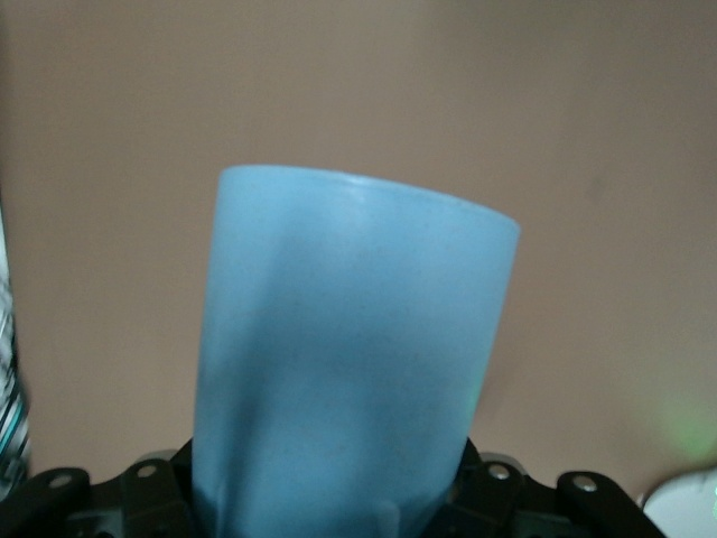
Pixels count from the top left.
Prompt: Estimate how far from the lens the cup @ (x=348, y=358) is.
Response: About 8.6 centimetres

